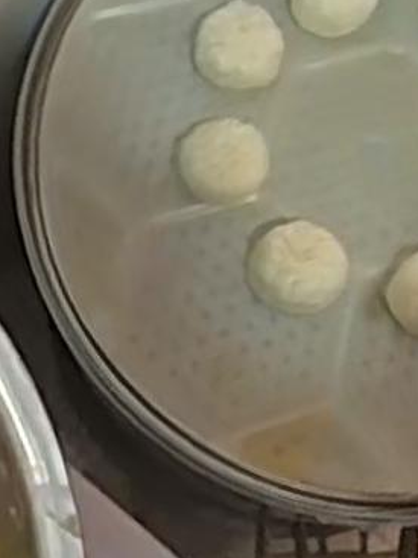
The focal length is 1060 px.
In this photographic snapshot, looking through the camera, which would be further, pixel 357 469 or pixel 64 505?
pixel 357 469

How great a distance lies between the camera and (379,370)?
79.0 cm

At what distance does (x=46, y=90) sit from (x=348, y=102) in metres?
0.236

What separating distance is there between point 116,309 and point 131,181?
0.320ft

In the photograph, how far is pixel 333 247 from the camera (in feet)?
2.484

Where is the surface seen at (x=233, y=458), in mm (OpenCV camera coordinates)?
(17, 124, 750)

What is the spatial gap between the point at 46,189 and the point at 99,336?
0.118 metres

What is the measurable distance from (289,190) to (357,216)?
6.1cm

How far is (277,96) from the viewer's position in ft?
2.692

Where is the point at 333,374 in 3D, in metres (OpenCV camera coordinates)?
(0.092, 0.070, 0.790)

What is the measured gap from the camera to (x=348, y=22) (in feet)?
2.680

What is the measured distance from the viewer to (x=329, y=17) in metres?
0.811

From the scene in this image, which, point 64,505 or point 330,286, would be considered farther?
point 330,286

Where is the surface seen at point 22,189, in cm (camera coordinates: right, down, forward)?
(-14.0, -6.8, 80.1)

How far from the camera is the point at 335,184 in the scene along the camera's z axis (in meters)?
0.823

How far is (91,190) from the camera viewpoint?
79.8 centimetres

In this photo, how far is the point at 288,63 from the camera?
828mm

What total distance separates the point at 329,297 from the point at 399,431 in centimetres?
11.2

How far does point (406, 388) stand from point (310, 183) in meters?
0.172

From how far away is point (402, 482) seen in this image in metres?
0.769
